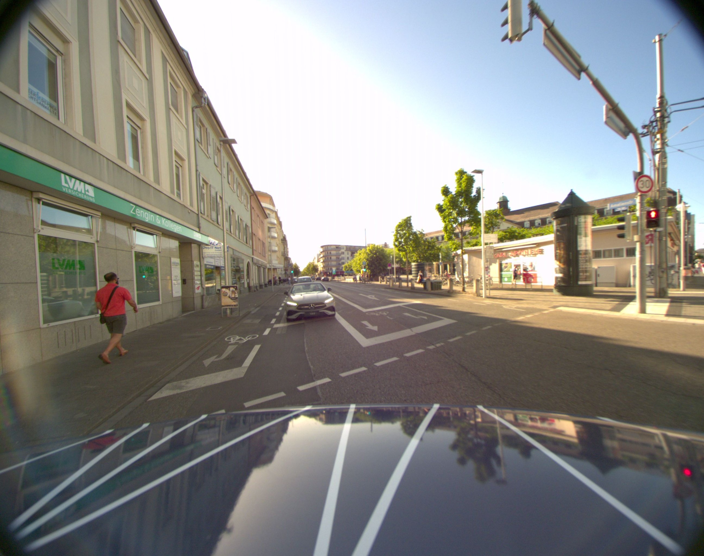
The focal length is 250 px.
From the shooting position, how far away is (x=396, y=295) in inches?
666

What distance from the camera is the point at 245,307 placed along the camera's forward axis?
1372 cm

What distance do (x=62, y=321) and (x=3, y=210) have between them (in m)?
2.30

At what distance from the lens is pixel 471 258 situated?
28080 millimetres

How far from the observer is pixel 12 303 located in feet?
14.2

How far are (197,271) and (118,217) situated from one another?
6099 millimetres

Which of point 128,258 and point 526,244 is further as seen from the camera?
point 526,244

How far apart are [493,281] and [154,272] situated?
75.5 feet

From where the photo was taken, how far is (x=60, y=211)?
5.16m

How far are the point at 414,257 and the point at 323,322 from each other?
98.6 feet

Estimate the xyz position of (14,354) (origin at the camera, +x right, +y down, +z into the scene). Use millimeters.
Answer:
(-5905, 1284, 4306)

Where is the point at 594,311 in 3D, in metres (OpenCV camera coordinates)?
(8.48, 1.07, 8.68)

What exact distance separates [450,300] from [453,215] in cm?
634

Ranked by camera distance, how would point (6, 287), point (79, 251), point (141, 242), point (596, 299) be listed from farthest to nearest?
point (596, 299), point (141, 242), point (79, 251), point (6, 287)

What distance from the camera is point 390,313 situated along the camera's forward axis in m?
9.76

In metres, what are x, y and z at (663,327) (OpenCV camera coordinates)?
(7.96, 1.19, 6.34)

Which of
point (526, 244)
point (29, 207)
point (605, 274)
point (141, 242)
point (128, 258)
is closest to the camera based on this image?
point (29, 207)

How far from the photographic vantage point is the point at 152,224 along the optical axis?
25.7 ft

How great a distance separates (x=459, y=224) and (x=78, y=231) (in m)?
18.6

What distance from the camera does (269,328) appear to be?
28.4 feet

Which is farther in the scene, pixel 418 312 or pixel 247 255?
pixel 247 255

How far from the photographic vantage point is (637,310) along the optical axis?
7779 millimetres

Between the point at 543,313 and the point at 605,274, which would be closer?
the point at 543,313
